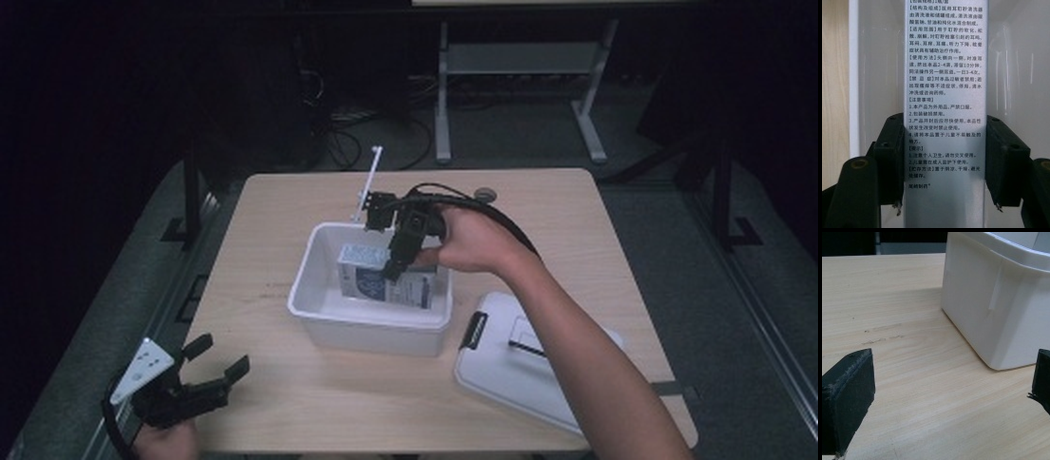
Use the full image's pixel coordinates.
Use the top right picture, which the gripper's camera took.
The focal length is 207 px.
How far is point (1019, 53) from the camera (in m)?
0.274
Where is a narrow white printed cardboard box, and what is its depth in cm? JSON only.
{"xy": [944, 86], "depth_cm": 9.1}
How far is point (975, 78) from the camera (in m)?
0.092
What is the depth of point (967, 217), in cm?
9.0
